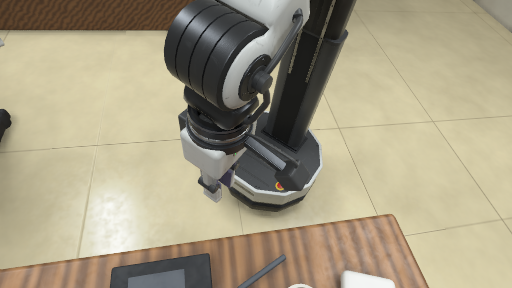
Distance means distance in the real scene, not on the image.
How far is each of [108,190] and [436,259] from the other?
183.9 centimetres

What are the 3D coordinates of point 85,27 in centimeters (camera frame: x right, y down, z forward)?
(-140.4, -95.9, 231.6)

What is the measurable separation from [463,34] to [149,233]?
3.641 m

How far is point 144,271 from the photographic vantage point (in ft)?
2.089

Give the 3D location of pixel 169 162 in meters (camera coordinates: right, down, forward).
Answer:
(-0.523, 0.112, 1.700)

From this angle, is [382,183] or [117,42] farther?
[117,42]

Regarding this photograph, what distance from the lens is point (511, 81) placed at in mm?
2640

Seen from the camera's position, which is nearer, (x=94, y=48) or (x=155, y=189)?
(x=155, y=189)

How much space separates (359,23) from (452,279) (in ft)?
8.065

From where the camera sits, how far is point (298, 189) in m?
0.274

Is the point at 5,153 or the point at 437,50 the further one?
the point at 437,50

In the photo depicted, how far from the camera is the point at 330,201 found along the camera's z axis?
5.485 ft

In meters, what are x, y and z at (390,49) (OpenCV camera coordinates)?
(1.301, -0.914, 2.721)

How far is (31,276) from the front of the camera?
0.621 meters

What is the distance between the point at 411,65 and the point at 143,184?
2.499 meters

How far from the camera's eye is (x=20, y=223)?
139.8 cm

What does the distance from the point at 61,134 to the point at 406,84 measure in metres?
2.628

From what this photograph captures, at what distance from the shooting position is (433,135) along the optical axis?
209.8 centimetres

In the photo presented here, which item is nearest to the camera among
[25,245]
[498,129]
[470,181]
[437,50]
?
[25,245]

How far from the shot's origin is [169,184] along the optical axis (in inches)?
63.59

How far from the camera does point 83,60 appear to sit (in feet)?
7.002

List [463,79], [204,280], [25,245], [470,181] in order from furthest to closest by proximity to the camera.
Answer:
[463,79] > [470,181] > [25,245] > [204,280]

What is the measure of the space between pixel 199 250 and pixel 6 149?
1617 millimetres
